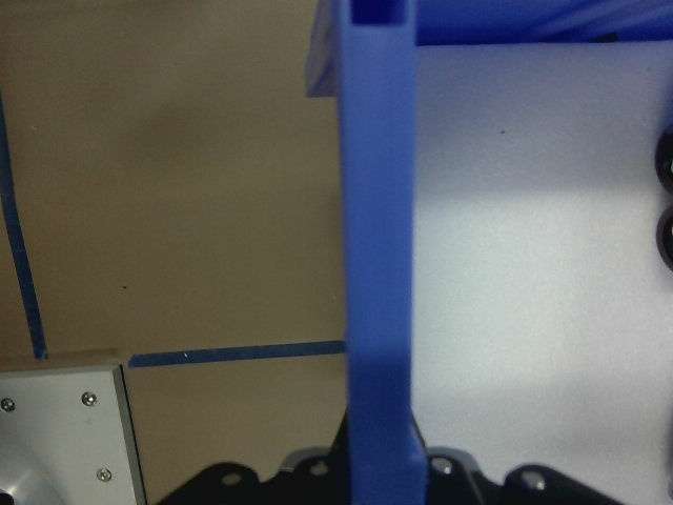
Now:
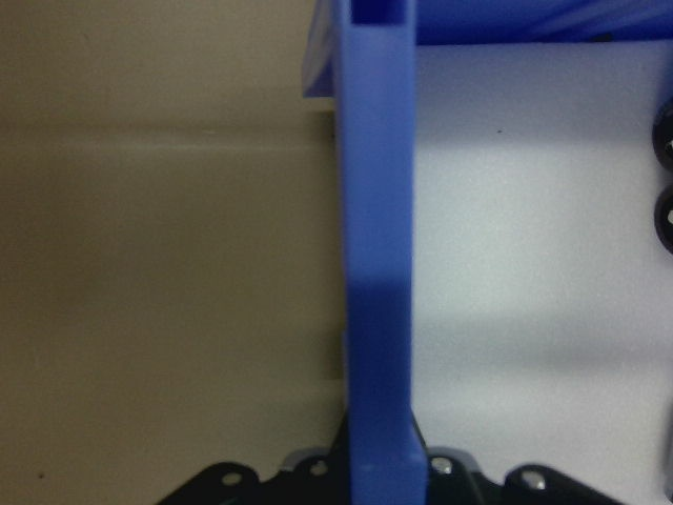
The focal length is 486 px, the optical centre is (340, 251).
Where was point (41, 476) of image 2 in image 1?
[124, 290]
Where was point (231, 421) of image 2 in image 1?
[272, 232]
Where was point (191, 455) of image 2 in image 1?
[242, 264]
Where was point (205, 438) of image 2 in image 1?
[252, 248]
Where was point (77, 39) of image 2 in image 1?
out of view
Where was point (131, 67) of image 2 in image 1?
out of view
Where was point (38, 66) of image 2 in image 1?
out of view
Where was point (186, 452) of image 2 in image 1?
[237, 263]
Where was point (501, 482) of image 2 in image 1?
on the gripper
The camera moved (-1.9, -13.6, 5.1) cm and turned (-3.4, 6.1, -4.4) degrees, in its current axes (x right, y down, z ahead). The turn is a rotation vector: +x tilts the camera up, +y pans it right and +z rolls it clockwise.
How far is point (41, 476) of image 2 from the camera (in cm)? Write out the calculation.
In image 1: (124, 290)
Lens distortion: small
Corrected for the turn = (124, 290) rotated by (3.4, -6.1, 4.4) degrees = (58, 243)
Parallax in y = 243 - 476 = -233 px
Pixels from centre = 243 - 251 = -8 px
Depth = (focal length * move down - pixels from centre * move ahead) / parallax = (486 * (-13.6) - (-8) * 5.1) / (-233) = (-6609.6 - (-40.8)) / (-233) = -6568.8 / (-233) = 28.2 cm
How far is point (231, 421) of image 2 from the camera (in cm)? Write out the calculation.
In image 1: (272, 232)
Lens distortion: small
Corrected for the turn = (272, 232) rotated by (3.4, -6.1, 4.4) degrees = (221, 195)
Parallax in y = 195 - 421 = -226 px
Pixels from centre = 195 - 251 = -56 px
Depth = (focal length * move down - pixels from centre * move ahead) / parallax = (486 * (-13.6) - (-56) * 5.1) / (-226) = (-6609.6 - (-285.6)) / (-226) = -6324 / (-226) = 28.0 cm
